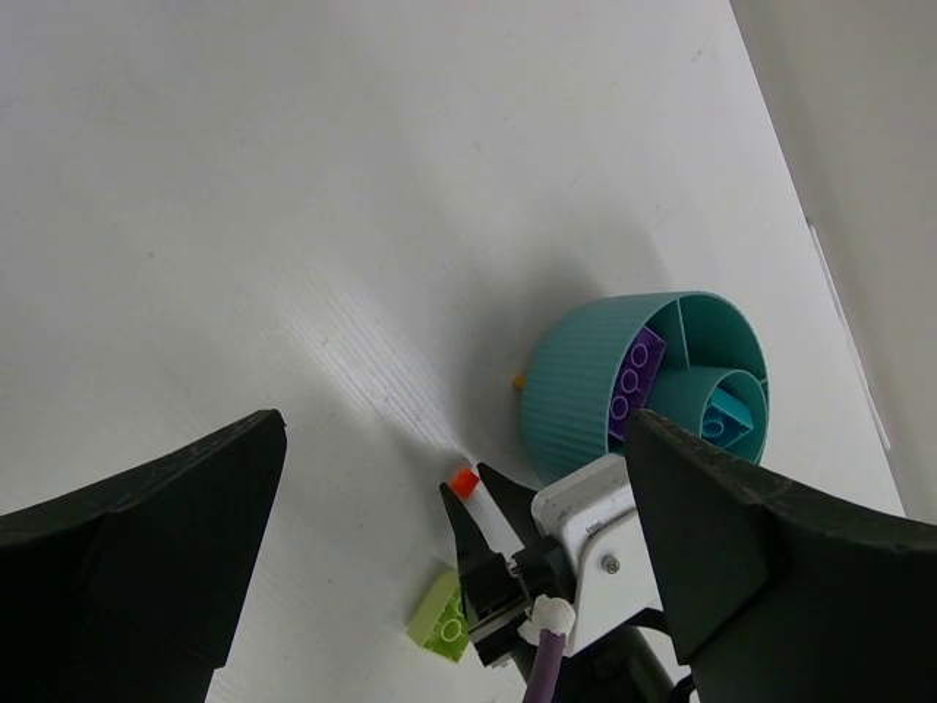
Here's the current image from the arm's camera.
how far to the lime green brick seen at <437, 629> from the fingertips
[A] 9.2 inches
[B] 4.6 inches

A

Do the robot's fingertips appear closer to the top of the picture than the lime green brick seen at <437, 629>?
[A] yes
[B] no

A

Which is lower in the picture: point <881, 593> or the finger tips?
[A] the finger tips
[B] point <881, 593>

B

